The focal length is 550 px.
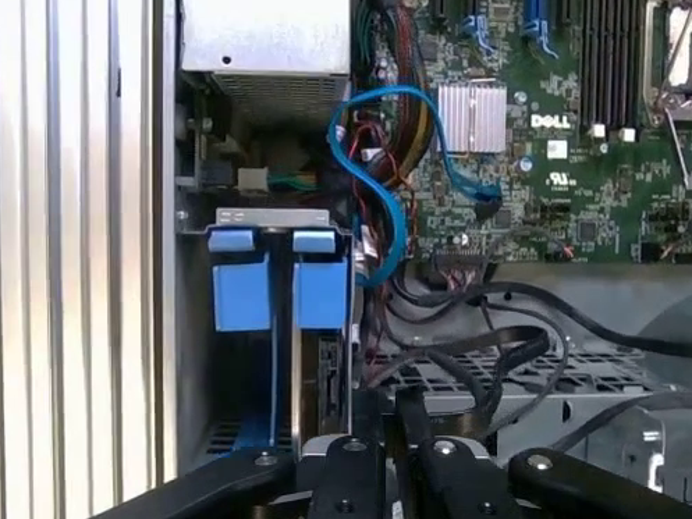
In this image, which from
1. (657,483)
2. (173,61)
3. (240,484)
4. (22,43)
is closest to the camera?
(240,484)

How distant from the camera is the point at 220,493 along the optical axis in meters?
0.095

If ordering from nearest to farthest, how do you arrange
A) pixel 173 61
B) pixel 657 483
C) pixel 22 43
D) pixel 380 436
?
pixel 380 436, pixel 173 61, pixel 657 483, pixel 22 43

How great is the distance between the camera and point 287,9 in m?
0.200

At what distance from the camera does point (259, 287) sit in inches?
8.55

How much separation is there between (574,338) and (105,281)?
1.032 feet

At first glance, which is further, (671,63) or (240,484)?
(671,63)

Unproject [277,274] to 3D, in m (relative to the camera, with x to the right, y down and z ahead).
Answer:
(-0.028, 0.006, 0.231)

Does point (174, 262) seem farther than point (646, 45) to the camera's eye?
No

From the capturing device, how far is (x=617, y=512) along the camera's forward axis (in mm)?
88

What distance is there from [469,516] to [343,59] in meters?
0.165

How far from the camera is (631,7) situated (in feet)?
1.155

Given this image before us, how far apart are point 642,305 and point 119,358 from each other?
35.7 centimetres

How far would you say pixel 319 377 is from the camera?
22.6 centimetres

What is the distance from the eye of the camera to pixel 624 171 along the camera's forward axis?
1.193ft

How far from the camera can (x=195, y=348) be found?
25.8 centimetres

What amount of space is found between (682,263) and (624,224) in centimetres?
4.8

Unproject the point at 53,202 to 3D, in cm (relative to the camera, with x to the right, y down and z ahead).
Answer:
(-18.7, -3.7, 34.8)

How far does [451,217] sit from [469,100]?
0.245ft

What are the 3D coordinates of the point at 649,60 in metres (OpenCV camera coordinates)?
(0.199, -0.131, 0.357)

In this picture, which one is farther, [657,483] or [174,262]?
[657,483]

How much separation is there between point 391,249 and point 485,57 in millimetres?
168

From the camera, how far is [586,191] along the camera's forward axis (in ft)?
1.194
